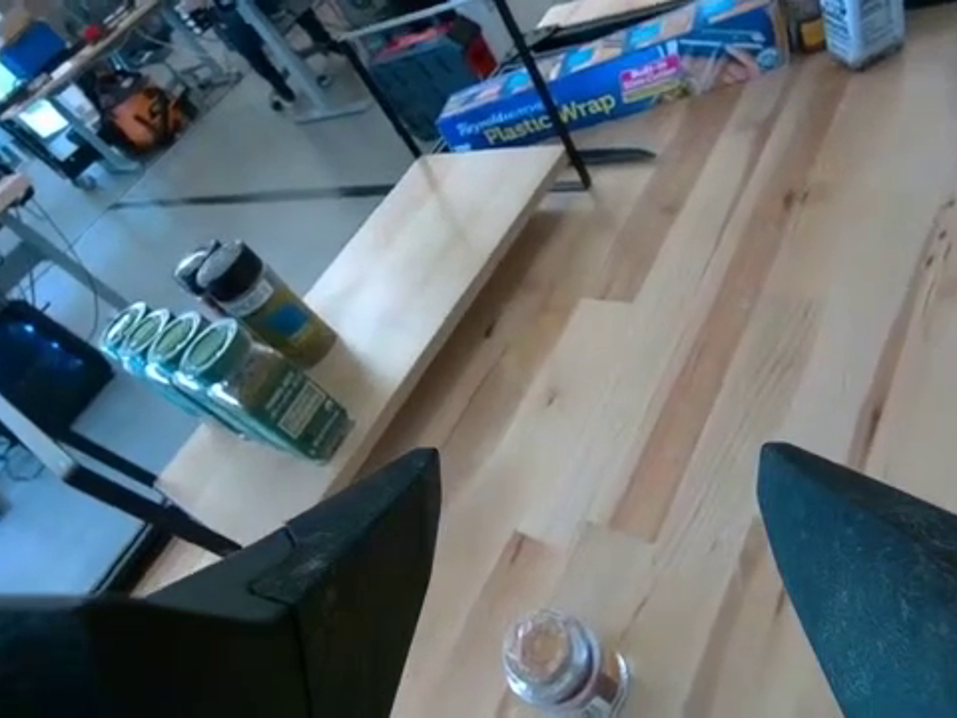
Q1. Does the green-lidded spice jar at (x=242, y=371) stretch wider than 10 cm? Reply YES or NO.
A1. NO

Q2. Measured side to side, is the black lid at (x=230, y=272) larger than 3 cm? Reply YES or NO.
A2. YES

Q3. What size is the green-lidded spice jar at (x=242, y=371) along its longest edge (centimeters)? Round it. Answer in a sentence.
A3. I'd guess 11 cm.

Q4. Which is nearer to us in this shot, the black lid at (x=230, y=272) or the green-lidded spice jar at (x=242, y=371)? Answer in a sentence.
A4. The green-lidded spice jar is the nearer one.

